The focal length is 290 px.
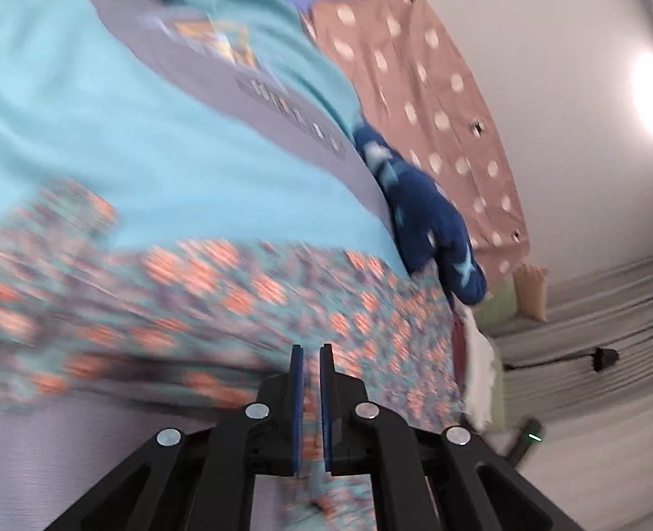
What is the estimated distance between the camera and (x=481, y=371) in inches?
20.37

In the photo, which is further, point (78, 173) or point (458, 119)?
point (458, 119)

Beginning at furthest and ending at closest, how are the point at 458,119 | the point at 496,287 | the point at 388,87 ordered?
the point at 496,287 > the point at 458,119 > the point at 388,87

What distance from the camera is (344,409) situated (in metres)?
0.079

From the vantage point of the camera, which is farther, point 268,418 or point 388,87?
point 388,87

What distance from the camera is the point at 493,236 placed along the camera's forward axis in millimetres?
1173

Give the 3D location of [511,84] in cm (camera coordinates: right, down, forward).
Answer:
(79.8, -78.2, 89.2)

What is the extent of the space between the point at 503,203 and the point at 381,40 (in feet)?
2.887

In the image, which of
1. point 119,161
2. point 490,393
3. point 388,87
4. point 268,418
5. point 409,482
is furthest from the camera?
point 388,87

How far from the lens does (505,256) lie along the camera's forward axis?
4.139ft

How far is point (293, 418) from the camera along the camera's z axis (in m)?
0.072

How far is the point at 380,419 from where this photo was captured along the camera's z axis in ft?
0.231

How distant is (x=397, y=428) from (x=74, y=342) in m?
0.108

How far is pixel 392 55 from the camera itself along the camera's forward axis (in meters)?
0.752

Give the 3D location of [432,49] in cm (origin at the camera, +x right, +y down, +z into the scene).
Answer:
(39.0, -78.1, 79.7)

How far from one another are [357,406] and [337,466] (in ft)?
0.064

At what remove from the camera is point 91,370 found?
7.5 cm

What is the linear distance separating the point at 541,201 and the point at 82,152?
1683mm

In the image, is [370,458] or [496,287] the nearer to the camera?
[370,458]

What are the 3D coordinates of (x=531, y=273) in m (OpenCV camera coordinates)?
(1.135, 0.029, 1.341)

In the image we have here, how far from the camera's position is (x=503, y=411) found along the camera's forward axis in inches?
43.82

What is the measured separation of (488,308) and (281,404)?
1622 millimetres

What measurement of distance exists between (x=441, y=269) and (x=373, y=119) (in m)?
0.429
